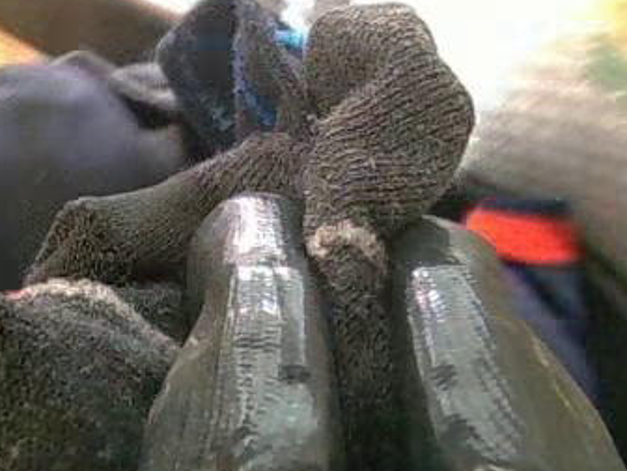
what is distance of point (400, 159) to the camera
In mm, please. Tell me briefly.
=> Its depth is about 91mm.
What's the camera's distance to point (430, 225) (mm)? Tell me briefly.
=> That's 90mm.
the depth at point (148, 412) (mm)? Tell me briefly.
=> I'd estimate 75mm.
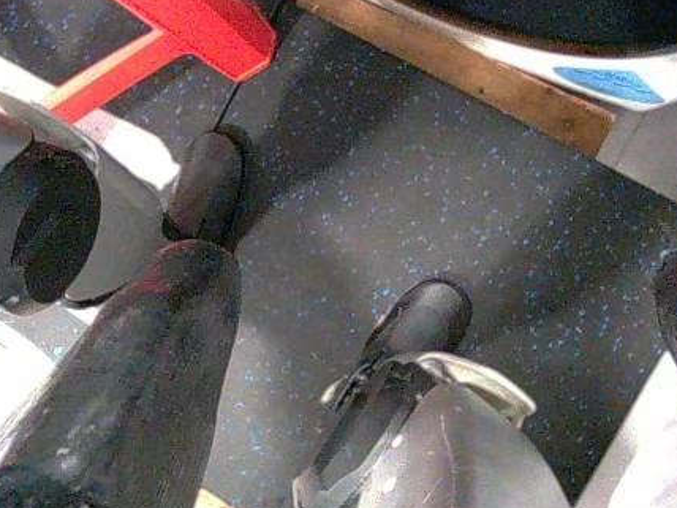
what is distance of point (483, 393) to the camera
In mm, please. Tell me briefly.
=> Its depth is about 301mm.
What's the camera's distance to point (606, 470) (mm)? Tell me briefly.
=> That's 604mm.
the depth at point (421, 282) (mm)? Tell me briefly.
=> I'd estimate 614mm.
